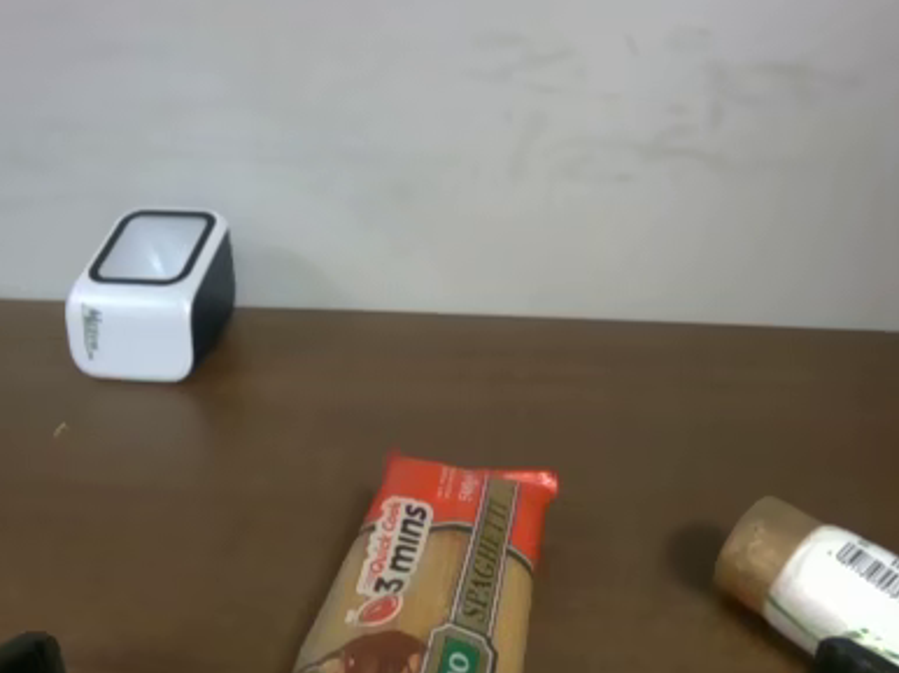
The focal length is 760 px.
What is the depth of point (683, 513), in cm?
40.0
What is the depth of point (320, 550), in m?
0.374
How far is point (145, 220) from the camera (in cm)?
56.6
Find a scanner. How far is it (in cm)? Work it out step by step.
Position in the image: (150, 294)
Edge pixels: (68, 295), (234, 295)
Span in the image = 234 − 68 = 166 px
Actual span ≈ 11.7 cm
Depth = focal length × actual span ÷ span in the image = 760 × 11.7 ÷ 166 = 53.6 cm
